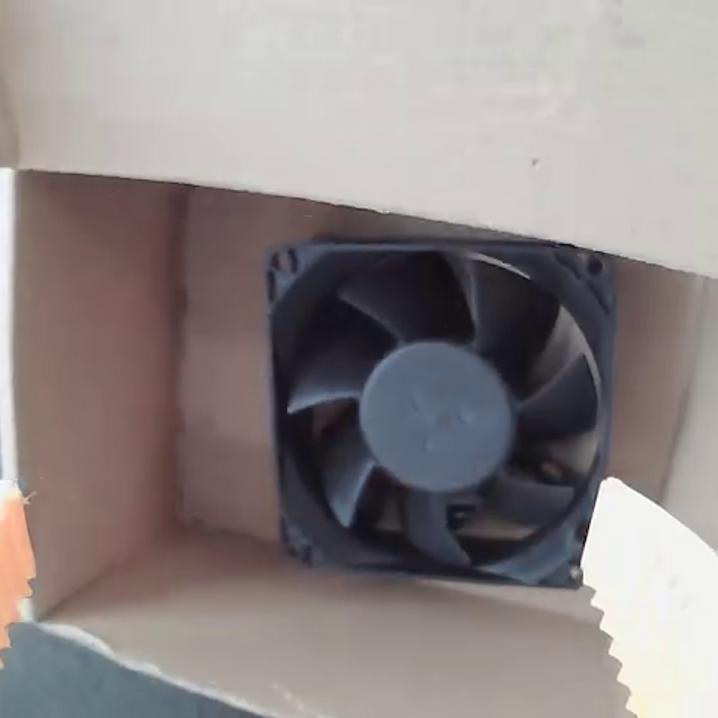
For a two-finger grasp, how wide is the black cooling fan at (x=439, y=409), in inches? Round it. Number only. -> 4
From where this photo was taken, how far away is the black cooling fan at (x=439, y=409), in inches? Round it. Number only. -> 9
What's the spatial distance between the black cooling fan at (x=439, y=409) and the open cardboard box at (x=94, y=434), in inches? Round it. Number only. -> 4
